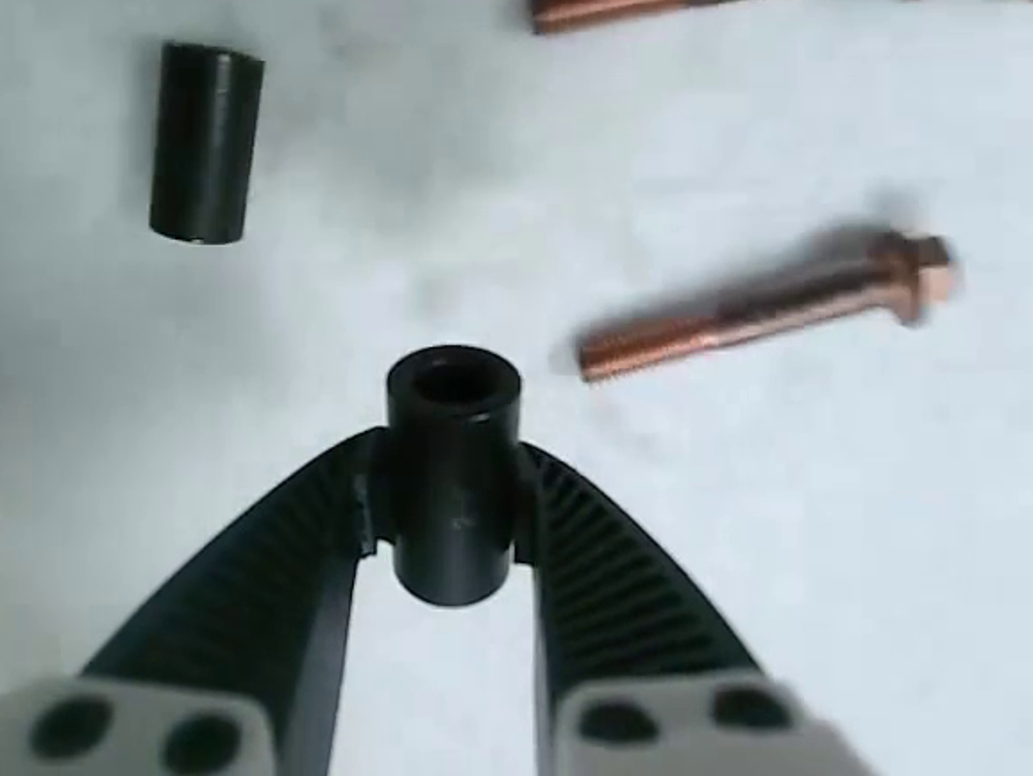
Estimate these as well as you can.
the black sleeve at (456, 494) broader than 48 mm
No
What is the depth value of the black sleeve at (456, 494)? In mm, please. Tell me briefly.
116 mm from the camera.
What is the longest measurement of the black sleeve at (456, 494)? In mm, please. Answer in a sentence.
My estimate is 40 mm.
